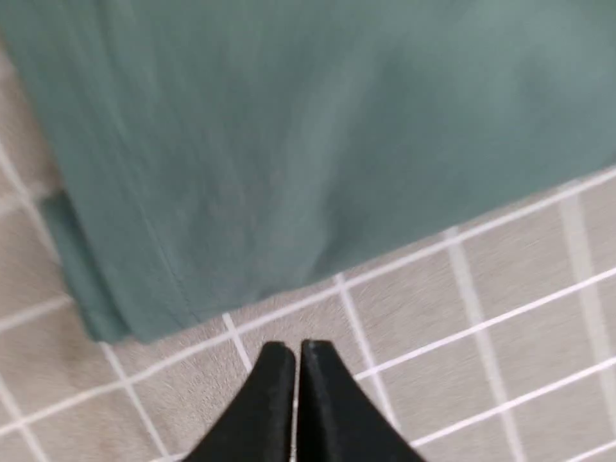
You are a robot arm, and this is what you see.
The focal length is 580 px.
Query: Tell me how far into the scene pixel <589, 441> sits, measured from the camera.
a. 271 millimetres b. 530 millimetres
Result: a. 271 millimetres
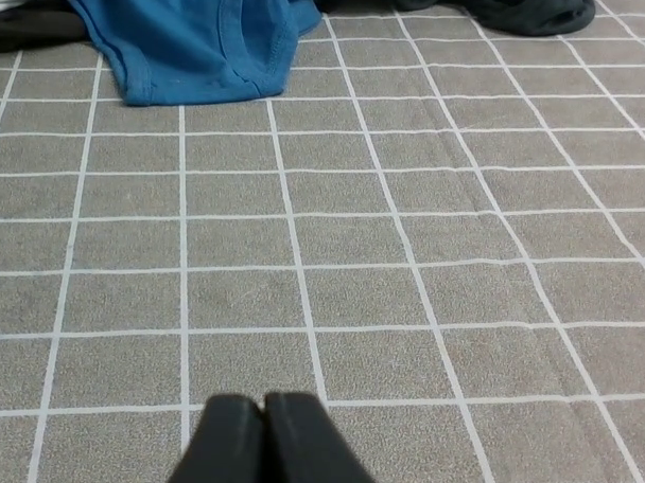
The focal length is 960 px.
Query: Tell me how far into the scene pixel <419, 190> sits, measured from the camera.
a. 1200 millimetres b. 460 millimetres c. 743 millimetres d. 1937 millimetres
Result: b. 460 millimetres
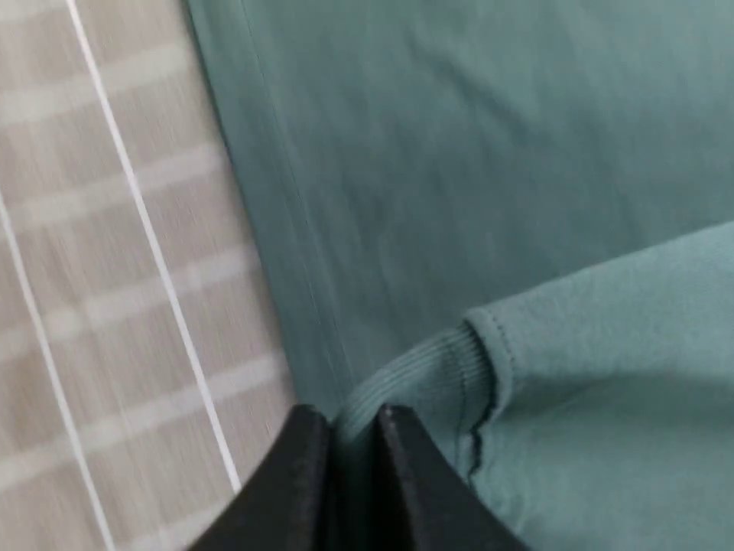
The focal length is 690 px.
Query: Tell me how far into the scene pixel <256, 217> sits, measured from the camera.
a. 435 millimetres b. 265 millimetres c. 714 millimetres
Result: b. 265 millimetres
